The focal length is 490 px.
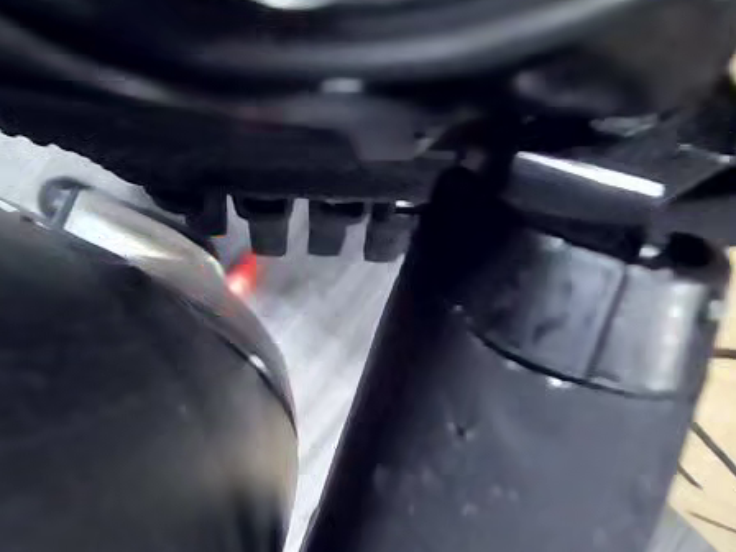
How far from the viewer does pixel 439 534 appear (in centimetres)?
5.4

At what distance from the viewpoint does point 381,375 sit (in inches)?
2.53

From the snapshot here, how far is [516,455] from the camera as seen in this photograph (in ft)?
0.176

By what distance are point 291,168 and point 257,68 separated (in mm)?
19

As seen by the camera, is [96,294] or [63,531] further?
[96,294]

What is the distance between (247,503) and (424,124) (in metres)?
0.086

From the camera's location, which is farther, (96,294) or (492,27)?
(96,294)

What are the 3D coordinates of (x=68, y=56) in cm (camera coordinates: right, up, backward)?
(-2.5, 1.9, -4.1)

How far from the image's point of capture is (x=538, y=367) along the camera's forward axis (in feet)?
0.175

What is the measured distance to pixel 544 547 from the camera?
5.4cm

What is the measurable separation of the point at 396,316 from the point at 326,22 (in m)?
0.036

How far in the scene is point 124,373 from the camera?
0.099 meters

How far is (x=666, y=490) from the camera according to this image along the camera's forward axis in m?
0.060

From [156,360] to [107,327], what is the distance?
0.013 m

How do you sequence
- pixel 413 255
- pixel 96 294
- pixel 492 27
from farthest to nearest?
1. pixel 96 294
2. pixel 413 255
3. pixel 492 27

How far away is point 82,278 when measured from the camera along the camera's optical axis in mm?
110

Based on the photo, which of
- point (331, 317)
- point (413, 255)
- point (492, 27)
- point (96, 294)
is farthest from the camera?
point (331, 317)

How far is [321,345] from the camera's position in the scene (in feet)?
2.239

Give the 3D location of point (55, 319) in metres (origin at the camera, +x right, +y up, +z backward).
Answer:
(-0.065, -0.009, -0.097)

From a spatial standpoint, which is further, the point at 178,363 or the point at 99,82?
the point at 178,363

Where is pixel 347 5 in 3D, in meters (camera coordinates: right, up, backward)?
(-0.002, 0.021, -0.040)

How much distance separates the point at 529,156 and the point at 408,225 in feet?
0.209

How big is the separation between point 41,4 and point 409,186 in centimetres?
4.3
